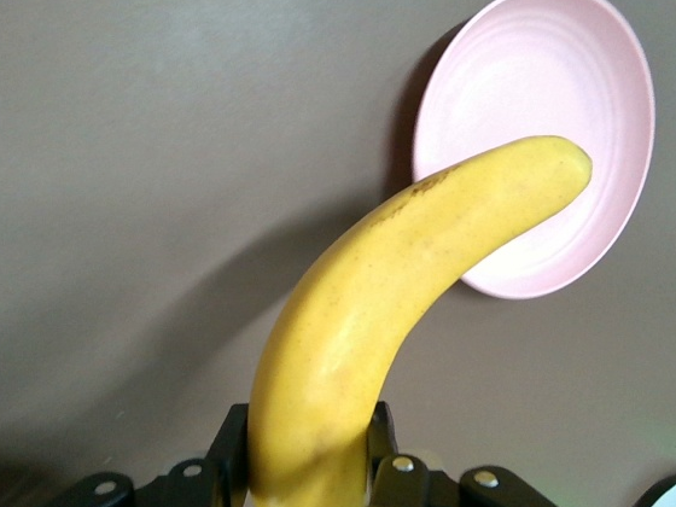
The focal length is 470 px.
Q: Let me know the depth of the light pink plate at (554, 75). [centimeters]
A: 30.7cm
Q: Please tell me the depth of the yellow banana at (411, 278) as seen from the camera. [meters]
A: 0.140m
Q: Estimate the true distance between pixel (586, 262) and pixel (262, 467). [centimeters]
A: 29.6cm
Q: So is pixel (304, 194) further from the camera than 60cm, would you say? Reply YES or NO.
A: NO
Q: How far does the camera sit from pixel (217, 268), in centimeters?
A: 26.1cm
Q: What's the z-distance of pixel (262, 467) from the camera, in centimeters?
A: 12.9cm
